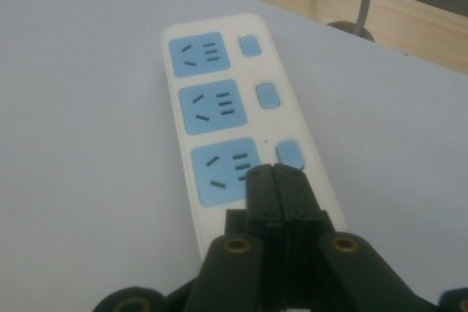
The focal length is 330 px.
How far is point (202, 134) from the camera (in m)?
0.178
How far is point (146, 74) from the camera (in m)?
0.236
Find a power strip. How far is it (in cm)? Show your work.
Position in the image: (243, 129)
Endpoints: (180, 142), (303, 119)
Span in pixels = √((303 − 180)² + (142 − 119)²) = 125 px
Real span ≈ 6.9 cm
Depth = focal length × real span / span in pixels = 330 × 6.9 / 125 = 18.2 cm
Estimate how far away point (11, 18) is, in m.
0.262
